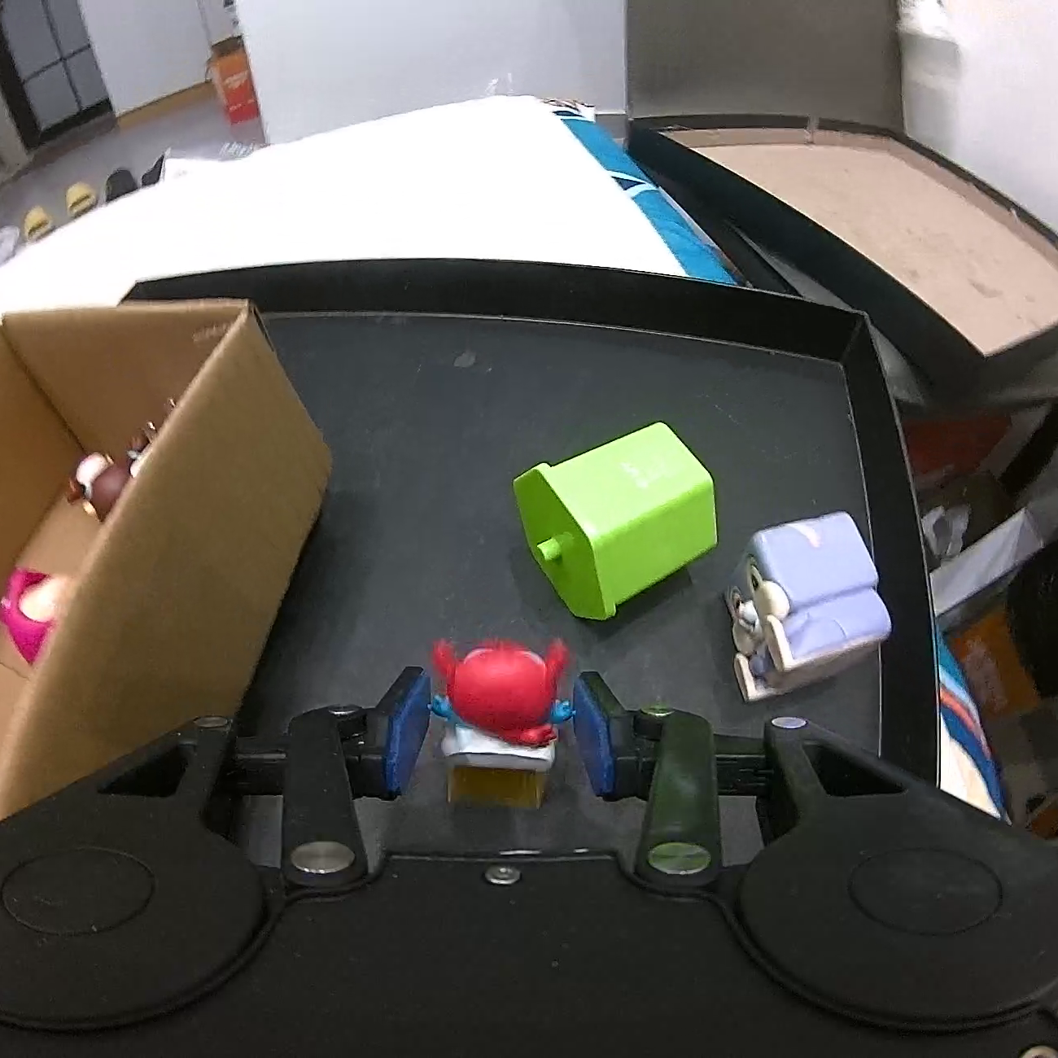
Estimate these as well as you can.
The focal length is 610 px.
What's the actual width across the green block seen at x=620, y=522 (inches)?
2.5in
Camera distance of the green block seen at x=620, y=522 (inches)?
6.8in
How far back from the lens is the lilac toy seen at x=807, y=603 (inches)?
6.5in
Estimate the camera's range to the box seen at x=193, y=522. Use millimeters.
146mm
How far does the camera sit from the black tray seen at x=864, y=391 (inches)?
9.4in
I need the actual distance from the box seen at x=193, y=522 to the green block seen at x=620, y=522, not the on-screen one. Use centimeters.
12.0cm
